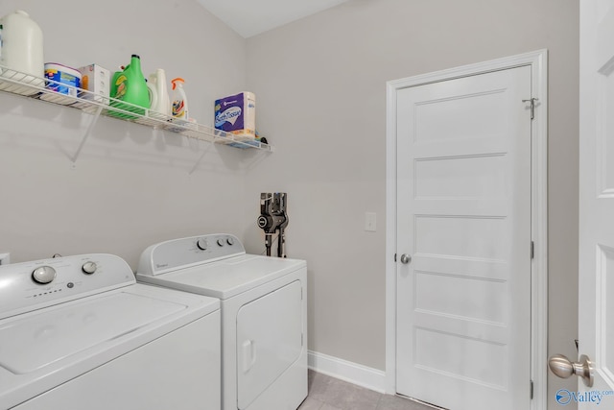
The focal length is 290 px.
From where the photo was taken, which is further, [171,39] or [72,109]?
[171,39]

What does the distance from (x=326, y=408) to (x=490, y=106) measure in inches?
82.2

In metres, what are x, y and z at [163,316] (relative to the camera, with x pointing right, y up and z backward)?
(-0.51, -0.40, -1.02)

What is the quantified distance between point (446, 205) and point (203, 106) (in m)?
1.84

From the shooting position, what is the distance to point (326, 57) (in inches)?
84.7

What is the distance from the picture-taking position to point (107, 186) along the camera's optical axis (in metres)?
1.57

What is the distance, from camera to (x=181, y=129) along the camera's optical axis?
185 centimetres

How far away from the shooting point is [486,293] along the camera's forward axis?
1.68 meters

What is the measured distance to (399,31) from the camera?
1.90 m

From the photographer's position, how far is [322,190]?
217cm

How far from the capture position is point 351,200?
206 cm

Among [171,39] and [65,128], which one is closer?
[65,128]

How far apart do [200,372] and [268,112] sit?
76.4 inches

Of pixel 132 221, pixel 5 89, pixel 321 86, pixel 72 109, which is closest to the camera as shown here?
pixel 5 89

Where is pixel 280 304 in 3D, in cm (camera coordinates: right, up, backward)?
(-15, -56, -159)

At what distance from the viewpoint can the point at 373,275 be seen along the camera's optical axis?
199cm

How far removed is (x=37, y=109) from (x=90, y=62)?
14.7 inches

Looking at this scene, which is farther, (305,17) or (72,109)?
(305,17)

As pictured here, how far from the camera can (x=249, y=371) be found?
135 cm

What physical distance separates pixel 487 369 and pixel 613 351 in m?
1.37

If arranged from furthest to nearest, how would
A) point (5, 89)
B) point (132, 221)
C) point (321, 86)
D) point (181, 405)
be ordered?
point (321, 86) > point (132, 221) > point (5, 89) > point (181, 405)

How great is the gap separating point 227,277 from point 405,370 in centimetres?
136

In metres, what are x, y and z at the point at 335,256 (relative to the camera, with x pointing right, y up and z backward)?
(0.21, -0.39, -2.14)
